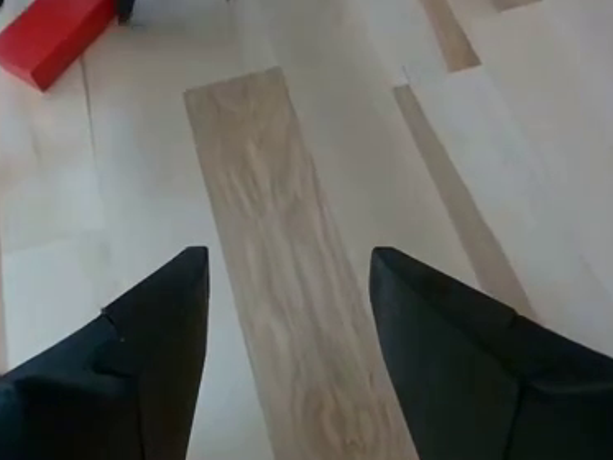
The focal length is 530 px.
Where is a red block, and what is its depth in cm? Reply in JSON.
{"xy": [64, 20], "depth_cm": 24.5}
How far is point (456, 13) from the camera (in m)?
0.250
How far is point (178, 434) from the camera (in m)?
0.080
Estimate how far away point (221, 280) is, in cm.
20.4
